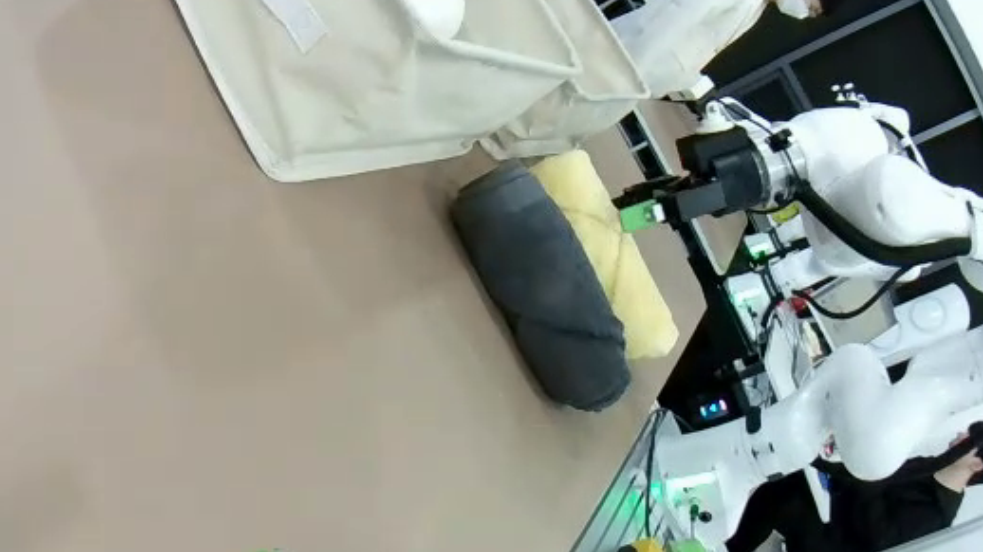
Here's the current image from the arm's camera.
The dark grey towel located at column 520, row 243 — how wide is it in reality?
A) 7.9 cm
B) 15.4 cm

A)

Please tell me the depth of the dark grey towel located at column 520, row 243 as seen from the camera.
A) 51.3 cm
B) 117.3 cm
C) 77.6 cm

A)

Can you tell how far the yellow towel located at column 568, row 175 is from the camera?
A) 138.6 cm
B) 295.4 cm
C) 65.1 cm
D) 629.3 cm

C)

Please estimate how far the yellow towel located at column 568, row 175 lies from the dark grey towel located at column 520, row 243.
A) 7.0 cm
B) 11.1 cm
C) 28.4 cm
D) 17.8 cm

D)

